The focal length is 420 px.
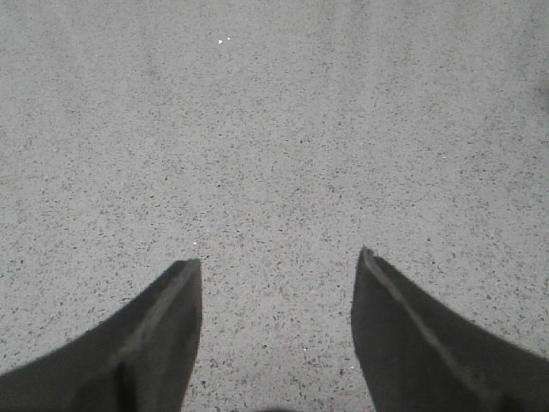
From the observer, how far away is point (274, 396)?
253 millimetres

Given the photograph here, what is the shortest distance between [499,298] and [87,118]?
400 millimetres

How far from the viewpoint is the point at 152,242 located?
330 mm

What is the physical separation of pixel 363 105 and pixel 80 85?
310mm

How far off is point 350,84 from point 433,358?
15.71 inches

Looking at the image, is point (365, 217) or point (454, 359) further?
point (365, 217)

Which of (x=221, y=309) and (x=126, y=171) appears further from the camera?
(x=126, y=171)

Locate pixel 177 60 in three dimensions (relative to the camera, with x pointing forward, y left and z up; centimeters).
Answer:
(49.3, 11.4, 14.7)

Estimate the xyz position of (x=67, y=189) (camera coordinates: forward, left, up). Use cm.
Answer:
(37.1, 18.2, -0.2)

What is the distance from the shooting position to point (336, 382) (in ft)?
0.841

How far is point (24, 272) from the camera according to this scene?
31.8 centimetres

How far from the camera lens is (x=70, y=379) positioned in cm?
6.4

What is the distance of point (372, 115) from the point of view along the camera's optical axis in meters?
0.413

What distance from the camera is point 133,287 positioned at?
0.305m

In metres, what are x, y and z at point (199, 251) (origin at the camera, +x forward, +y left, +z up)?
(0.322, 0.058, -0.050)

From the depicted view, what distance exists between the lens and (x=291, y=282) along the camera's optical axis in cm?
30.1

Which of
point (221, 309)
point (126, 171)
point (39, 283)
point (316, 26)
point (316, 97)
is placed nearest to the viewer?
point (221, 309)

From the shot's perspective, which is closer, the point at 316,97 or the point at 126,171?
the point at 126,171

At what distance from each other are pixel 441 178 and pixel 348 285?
0.430 feet

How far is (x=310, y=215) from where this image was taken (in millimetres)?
338

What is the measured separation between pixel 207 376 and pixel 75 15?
0.523 m

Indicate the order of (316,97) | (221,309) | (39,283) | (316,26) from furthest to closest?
(316,26) → (316,97) → (39,283) → (221,309)

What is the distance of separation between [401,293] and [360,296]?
2.1 centimetres
